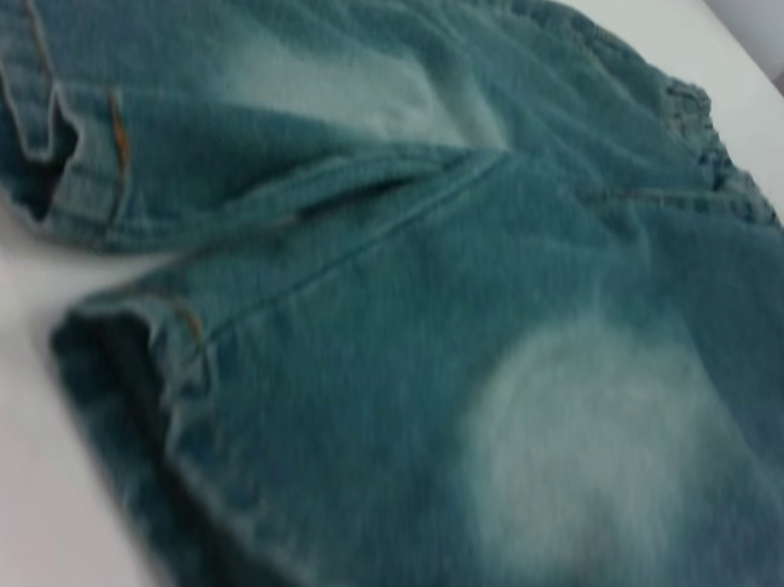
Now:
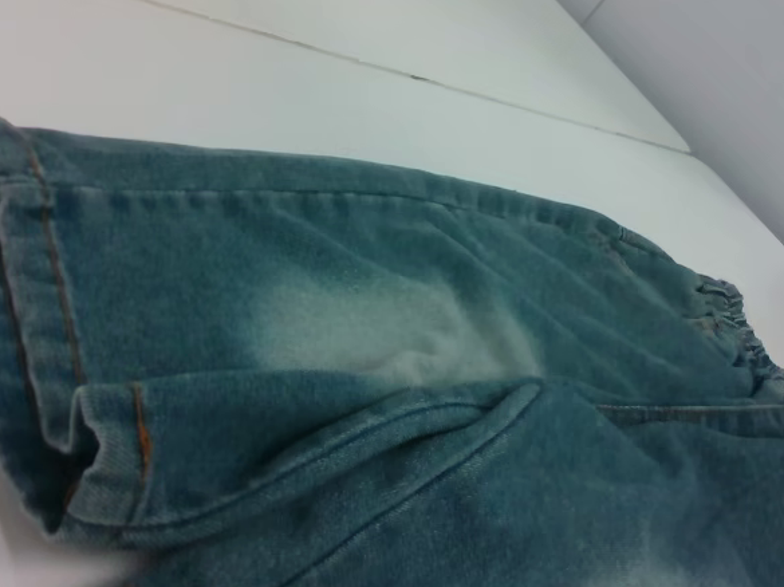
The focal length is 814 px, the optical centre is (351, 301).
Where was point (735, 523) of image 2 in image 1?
[683, 294]
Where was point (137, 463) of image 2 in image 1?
[115, 160]
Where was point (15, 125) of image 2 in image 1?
out of view
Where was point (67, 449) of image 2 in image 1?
[47, 156]
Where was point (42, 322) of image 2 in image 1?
[15, 51]
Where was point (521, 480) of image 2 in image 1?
[483, 232]
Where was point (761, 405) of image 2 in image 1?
[719, 195]
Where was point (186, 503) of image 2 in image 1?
[165, 214]
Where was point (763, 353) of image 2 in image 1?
[726, 156]
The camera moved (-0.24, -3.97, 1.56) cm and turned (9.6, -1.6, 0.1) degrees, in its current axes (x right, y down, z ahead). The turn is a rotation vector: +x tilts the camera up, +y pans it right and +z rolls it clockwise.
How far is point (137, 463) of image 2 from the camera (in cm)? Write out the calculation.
In image 1: (115, 160)
Lens distortion: small
Corrected for the turn = (115, 160) rotated by (-9.6, 1.6, -0.1) degrees = (143, 299)
Shift in y = 299 − 463 = -164 px
Pixels from centre = 299 − 301 = -2 px
Depth = (focal length × move down − pixels from centre × move ahead) ÷ shift = (814 × (-3.97) − (-2) × 1.56) ÷ (-164) = (-3231.58 − (-3.12)) ÷ (-164) = -3228.46 ÷ (-164) = 19.7 cm
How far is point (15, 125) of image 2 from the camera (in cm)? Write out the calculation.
In image 1: out of view, so can't triangulate
Depth by eye ≈ 30.9 cm
